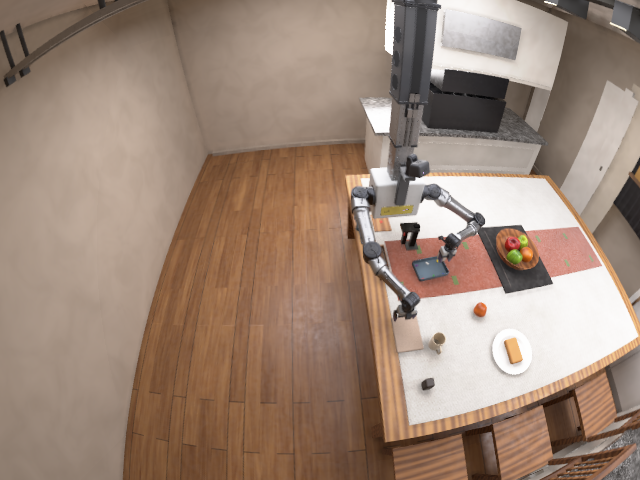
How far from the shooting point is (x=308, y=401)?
6.355 ft

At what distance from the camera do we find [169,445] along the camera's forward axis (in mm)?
1645

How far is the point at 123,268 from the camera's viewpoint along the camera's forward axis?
2.138 m

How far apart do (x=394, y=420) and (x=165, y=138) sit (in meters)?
3.556

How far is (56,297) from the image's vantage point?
130.2cm

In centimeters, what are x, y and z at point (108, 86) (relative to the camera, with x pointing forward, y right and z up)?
(178.0, -188.5, 136.8)

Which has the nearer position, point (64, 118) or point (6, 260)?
point (6, 260)

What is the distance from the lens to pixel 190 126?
3.639 meters

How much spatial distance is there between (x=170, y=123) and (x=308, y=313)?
9.281 ft

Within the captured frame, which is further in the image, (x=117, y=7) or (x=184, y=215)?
(x=184, y=215)

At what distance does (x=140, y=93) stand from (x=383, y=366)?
3.283 metres

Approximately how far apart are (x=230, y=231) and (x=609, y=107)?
4.772 metres

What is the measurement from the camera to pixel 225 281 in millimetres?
2703

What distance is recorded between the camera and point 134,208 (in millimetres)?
2360

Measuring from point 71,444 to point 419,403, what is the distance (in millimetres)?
2298

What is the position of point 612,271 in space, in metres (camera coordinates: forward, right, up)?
(1.600, 2.672, -0.288)

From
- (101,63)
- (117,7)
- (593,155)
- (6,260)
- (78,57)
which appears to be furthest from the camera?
(593,155)

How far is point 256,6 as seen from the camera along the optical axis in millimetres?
2686

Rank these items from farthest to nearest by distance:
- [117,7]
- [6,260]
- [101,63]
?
[101,63] > [6,260] > [117,7]

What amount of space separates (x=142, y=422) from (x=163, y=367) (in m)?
0.564

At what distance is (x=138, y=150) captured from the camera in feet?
7.859

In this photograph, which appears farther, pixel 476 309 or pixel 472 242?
pixel 472 242

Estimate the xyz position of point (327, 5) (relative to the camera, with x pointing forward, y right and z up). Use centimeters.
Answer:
(274.0, 9.5, 296.1)
